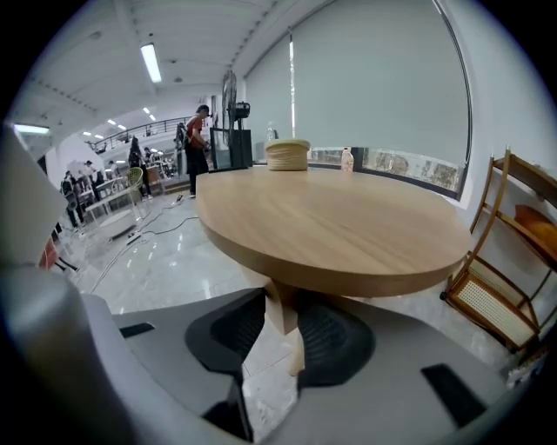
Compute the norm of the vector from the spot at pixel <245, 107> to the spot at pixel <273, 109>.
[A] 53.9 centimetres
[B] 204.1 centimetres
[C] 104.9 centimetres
[C] 104.9 centimetres
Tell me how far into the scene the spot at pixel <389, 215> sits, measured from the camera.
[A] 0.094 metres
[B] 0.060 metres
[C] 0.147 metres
[A] 0.094 metres
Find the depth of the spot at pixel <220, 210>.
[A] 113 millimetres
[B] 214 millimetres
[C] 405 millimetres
[A] 113 millimetres
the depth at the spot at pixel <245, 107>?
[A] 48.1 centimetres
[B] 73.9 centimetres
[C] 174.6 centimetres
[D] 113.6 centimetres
[D] 113.6 centimetres
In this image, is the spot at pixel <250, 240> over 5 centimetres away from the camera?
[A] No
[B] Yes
[B] Yes
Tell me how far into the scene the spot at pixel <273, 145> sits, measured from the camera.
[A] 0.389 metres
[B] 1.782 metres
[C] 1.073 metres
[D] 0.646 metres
[A] 0.389 metres
